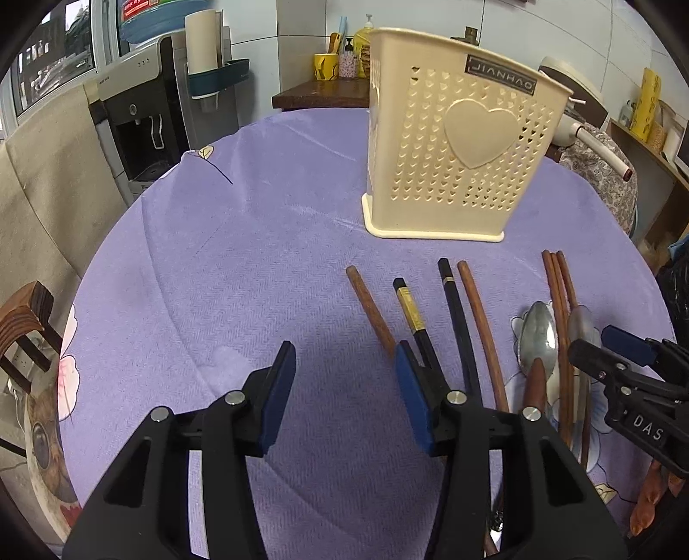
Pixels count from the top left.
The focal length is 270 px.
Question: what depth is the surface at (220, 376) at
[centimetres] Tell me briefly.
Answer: It's 13.3 cm away.

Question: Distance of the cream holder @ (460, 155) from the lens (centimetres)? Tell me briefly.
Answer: Somewhere near 15.0 cm.

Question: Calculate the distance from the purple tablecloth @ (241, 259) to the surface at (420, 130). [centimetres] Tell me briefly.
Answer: Somewhere around 15.4 cm.

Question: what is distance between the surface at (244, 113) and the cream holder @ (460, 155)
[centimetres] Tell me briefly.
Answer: They're about 79.9 cm apart.

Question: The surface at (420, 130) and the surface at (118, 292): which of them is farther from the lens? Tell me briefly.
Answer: The surface at (118, 292) is the farther one.

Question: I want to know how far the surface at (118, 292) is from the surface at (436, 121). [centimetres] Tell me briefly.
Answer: Around 27.0 cm, point to point.

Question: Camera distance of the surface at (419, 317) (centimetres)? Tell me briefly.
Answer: Close to 15.9 cm.

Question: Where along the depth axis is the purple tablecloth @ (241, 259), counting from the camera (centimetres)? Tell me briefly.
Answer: I'd say 18.9 cm.

